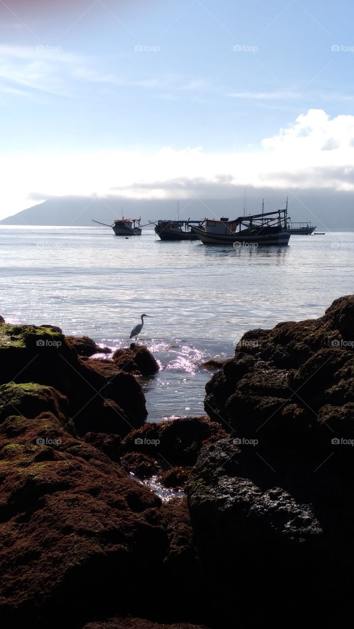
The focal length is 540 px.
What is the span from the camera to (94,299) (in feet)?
81.9

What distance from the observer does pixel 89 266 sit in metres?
47.3

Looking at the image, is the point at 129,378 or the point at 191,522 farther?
the point at 129,378

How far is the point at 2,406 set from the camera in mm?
6188

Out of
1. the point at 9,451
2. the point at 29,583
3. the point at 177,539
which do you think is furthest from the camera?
the point at 9,451

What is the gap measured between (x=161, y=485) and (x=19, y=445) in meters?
2.09

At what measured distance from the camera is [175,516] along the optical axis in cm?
471

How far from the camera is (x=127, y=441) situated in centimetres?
771

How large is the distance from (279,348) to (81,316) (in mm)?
14618

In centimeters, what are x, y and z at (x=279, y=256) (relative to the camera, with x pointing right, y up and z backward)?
(1329, 755, -6969)

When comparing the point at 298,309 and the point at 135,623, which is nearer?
the point at 135,623

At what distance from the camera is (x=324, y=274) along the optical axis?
42.8m

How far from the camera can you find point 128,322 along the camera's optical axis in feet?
63.4

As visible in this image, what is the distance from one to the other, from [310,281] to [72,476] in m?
33.8

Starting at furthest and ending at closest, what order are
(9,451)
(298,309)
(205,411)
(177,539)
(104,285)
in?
1. (104,285)
2. (298,309)
3. (205,411)
4. (9,451)
5. (177,539)

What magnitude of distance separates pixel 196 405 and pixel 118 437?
3036 millimetres

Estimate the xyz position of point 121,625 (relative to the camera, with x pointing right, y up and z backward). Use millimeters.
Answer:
(-346, -1932, -3336)

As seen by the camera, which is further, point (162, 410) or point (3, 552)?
point (162, 410)

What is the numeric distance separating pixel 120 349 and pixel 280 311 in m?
10.2

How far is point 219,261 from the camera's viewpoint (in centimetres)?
5803

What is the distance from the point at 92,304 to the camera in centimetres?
2325

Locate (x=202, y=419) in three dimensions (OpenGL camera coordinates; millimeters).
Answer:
(385, -1565, -8016)

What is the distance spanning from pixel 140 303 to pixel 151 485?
699 inches
